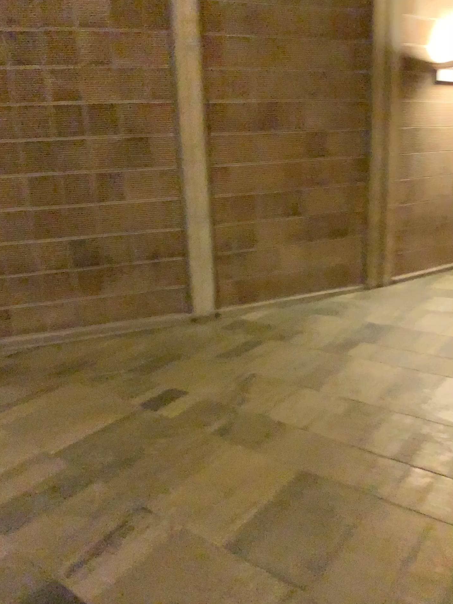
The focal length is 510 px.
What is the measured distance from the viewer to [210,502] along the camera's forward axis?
2.14 metres

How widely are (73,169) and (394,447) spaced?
3.06 meters

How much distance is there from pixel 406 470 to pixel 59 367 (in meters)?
2.45

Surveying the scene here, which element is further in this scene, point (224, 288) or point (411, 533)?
point (224, 288)

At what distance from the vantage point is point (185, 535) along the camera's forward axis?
6.41ft

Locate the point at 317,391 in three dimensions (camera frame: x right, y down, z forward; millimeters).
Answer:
(552, 543, 3096)

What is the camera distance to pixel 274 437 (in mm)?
2613

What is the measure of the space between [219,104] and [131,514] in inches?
133

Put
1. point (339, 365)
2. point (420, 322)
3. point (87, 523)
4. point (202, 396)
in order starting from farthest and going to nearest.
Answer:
point (420, 322)
point (339, 365)
point (202, 396)
point (87, 523)

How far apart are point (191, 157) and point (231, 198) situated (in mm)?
526

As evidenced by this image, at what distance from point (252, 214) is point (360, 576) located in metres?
3.43

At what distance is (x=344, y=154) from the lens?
4.98 m

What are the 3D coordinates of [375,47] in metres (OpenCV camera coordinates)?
(1.42, -2.43, 4.82)

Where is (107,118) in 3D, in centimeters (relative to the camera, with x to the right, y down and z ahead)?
(-94, -144, 398)

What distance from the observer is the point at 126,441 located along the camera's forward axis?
8.64ft

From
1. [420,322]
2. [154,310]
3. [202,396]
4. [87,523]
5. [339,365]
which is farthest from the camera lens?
[154,310]

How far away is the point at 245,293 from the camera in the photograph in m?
4.86

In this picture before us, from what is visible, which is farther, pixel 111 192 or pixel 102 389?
pixel 111 192

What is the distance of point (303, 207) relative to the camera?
4.91 metres

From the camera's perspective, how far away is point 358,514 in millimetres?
2026

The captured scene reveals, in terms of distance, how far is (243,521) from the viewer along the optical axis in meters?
2.02

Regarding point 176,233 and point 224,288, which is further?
point 224,288

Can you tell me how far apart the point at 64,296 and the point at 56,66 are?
1764mm
